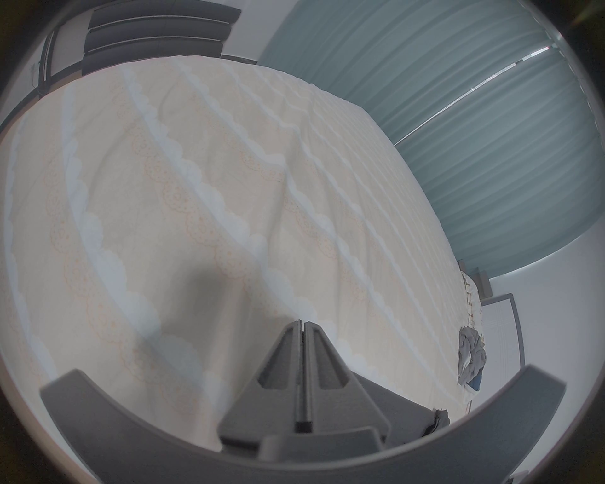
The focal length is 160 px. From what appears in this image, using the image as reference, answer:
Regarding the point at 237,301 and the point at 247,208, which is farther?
the point at 247,208

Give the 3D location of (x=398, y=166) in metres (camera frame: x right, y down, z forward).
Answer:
(0.427, -0.329, 0.615)

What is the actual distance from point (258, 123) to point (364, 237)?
7.62 inches

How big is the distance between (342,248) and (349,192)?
0.099m

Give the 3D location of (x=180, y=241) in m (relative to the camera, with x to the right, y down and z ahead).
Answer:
(-0.072, 0.000, 0.084)

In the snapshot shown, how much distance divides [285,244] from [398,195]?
1.326 feet

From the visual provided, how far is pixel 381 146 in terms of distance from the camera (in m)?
0.565

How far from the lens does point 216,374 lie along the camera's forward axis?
0.068 m

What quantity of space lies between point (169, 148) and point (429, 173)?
160.5 centimetres

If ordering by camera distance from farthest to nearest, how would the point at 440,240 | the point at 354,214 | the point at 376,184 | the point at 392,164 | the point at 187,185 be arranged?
the point at 440,240
the point at 392,164
the point at 376,184
the point at 354,214
the point at 187,185

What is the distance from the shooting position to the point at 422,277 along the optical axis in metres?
0.298

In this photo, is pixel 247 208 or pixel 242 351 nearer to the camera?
pixel 242 351

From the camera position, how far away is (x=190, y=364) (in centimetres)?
6.3

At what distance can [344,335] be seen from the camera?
0.128 m

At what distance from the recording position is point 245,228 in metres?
0.112

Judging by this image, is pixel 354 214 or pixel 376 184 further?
pixel 376 184

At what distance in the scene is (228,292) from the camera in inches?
3.55

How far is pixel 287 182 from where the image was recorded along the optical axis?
154 millimetres

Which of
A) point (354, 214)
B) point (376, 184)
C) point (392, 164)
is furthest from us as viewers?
point (392, 164)

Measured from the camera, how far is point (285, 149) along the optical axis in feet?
0.565

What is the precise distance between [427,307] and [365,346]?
240 mm

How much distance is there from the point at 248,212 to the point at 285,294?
0.213ft

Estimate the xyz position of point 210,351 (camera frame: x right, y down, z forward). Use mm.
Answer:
(-49, 60, 72)
